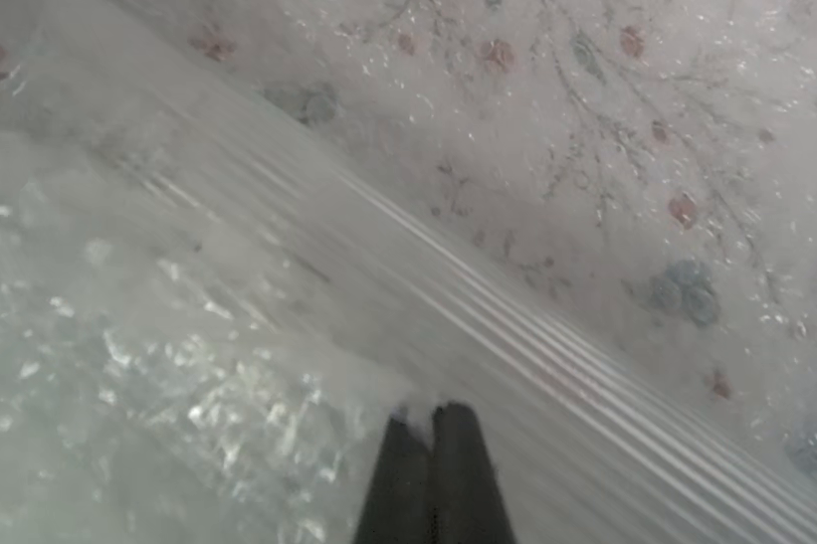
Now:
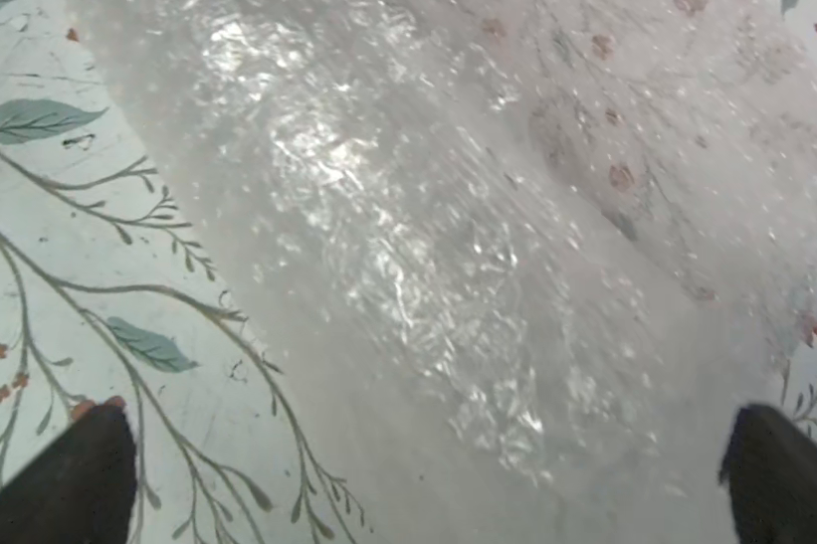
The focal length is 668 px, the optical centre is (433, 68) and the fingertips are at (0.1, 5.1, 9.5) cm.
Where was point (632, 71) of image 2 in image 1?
[672, 62]
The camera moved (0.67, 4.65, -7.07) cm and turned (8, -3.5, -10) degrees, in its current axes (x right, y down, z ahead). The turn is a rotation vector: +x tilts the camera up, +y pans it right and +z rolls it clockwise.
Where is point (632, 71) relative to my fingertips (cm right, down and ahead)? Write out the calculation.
Match in image 1: (672, 62)
Lens distortion: small
Without the rotation = (672, 62) rotated by (-8, 3.5, 10) degrees = (711, 203)
Disparity in y = 203 - 71 = 132 px
Pixels from centre = 203 - 68 = 135 px
Depth = (focal length · move down - pixels from centre · move ahead) / disparity = (668 · 4.65 - 135 · (-7.07)) / 132 = (3106.2 - (-954.45)) / 132 = 4060.65 / 132 = 30.8 cm
Right of the camera = (x - centre x) · depth / focal length = (632 - 433) · 30.8 / 668 = 9.2 cm
Down from the camera = (y - centre y) · depth / focal length = (71 - 68) · 30.8 / 668 = 0.1 cm
From the fingertips = (right, down, depth) - fingertips = (9.2, 0.1, 30.8) - (0.1, 5.1, 9.5) = (9.1, -5.0, 21.3) cm
Would closing now pinch that exact spot? no
